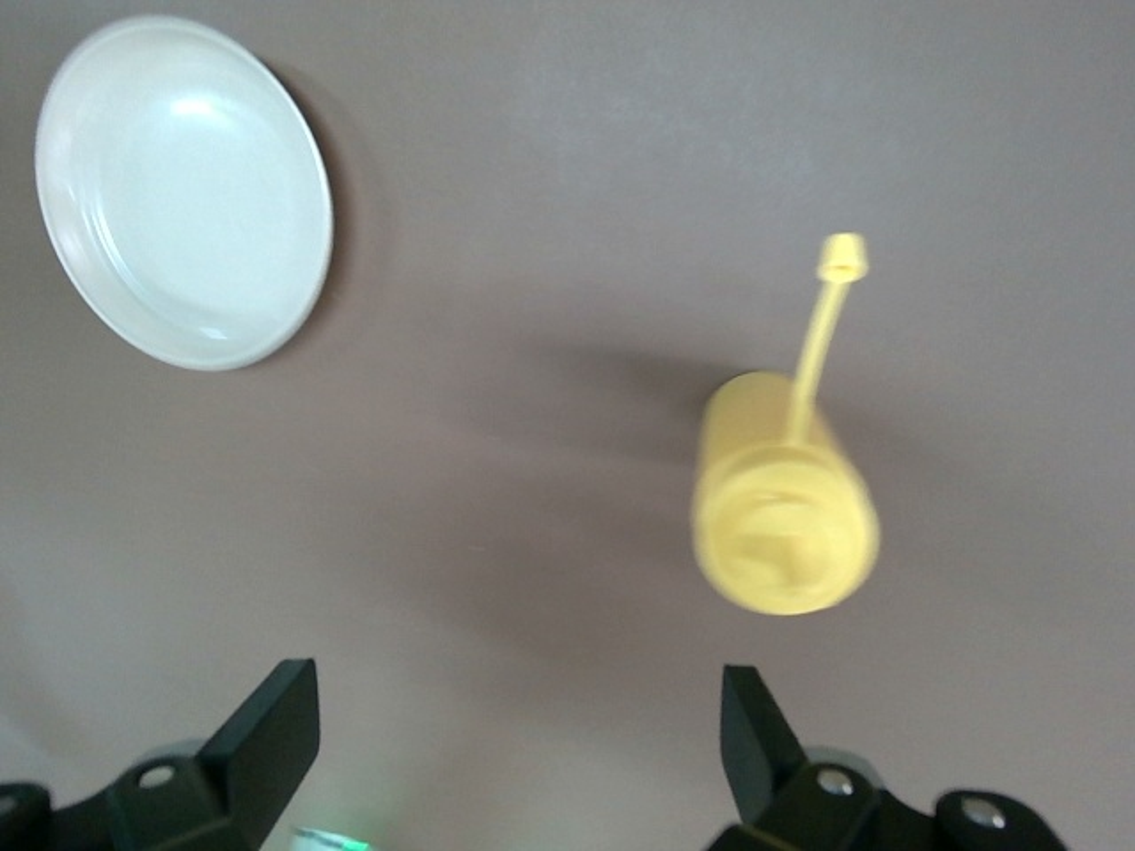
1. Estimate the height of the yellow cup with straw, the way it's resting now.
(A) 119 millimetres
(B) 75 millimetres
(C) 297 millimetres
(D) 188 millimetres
(D)
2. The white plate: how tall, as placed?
19 millimetres.
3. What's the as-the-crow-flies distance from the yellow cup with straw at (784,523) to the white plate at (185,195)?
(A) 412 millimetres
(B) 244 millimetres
(A)
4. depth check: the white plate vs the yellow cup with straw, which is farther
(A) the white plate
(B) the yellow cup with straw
(A)
